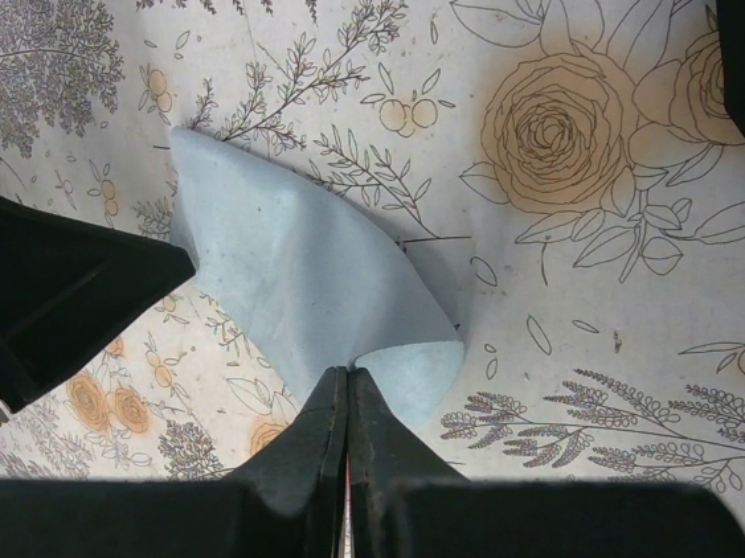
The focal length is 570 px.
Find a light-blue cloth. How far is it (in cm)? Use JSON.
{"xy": [310, 277], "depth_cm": 19.0}
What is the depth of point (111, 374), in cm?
30.6
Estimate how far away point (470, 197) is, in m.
0.17
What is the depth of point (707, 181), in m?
0.13
